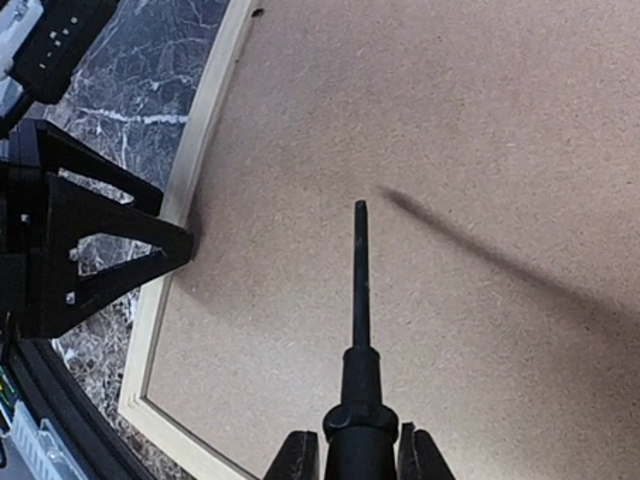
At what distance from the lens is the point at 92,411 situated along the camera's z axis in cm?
30.3

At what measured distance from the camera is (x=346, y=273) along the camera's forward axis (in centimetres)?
18.5

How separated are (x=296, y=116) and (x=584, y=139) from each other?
0.121m

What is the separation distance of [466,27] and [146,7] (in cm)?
27.9

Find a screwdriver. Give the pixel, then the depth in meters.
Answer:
(358,333), 0.117 meters

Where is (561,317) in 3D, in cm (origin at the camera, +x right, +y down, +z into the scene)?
(7.6, 2.6, 14.0)

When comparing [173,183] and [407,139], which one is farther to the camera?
[173,183]

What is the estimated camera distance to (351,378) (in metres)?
0.103

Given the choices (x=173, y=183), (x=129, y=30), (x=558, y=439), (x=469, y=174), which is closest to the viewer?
(x=558, y=439)

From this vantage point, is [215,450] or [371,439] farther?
[215,450]

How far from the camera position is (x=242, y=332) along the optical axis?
0.210 metres

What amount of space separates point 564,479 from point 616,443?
0.068ft

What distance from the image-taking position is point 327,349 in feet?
0.607

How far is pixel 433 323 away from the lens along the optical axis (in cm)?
16.3

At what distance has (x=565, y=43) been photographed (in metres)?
0.148

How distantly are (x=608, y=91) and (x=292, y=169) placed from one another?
13.0cm

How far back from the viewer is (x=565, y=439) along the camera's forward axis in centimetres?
13.3

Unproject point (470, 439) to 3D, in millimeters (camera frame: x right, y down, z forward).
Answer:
(50, 69, 150)
